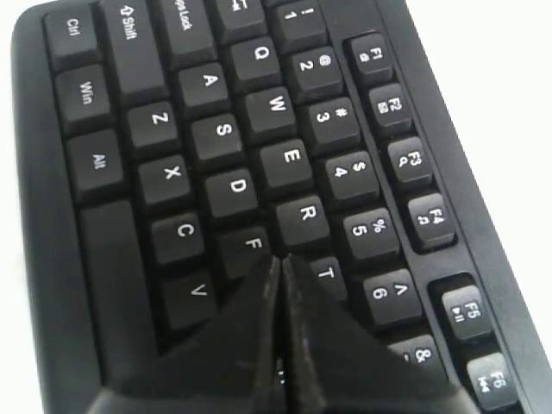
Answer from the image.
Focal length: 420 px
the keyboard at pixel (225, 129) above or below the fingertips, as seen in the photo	above
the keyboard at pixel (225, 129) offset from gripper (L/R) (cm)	left 1.7
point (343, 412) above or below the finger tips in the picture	below
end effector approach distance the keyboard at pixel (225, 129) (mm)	31
